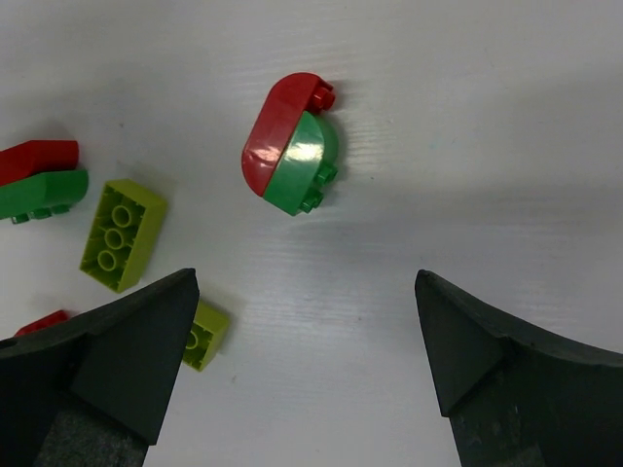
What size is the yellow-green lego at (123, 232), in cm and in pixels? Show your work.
True span ≈ 6.7 cm
Edges: (106, 285), (139, 185)
Apparent span = √((139 - 106)² + (285 - 185)²) = 105 px
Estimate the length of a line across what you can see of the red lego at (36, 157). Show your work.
True span ≈ 1.9 cm
Edges: (33, 140), (40, 172)
Apparent span = √((40 - 33)² + (172 - 140)²) = 33 px
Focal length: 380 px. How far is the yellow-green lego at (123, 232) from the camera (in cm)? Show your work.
Distance from the camera = focal length × true span / apparent span = 380 × 6.7 / 105 = 24.2 cm
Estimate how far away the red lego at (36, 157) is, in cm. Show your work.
Distance from the camera = focal length × true span / apparent span = 380 × 1.9 / 33 = 21.9 cm
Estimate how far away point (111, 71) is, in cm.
22.8
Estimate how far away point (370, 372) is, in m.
0.230
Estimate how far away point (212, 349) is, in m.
0.236
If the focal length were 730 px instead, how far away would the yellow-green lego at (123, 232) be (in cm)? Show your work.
Distance from the camera = focal length × true span / apparent span = 730 × 6.7 / 105 = 46.6 cm
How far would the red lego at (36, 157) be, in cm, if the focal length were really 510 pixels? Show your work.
Distance from the camera = focal length × true span / apparent span = 510 × 1.9 / 33 = 29.4 cm
